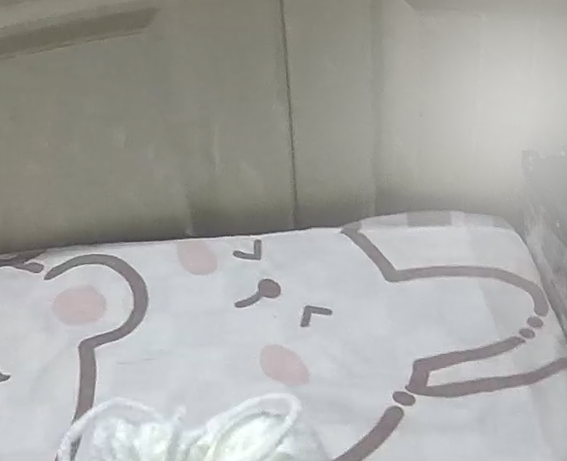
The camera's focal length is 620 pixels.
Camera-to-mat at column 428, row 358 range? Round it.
about 16 in

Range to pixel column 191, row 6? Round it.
about 17 in

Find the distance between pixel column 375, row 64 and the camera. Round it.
about 19 in

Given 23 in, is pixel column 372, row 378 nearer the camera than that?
yes

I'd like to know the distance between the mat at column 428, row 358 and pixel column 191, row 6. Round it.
about 12 in

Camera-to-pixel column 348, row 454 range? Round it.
about 14 in

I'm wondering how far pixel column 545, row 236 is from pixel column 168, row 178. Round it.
about 12 in

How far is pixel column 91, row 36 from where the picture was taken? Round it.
about 17 in

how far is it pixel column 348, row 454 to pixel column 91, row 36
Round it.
about 14 in

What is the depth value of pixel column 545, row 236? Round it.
about 18 in

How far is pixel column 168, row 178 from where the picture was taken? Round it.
about 20 in

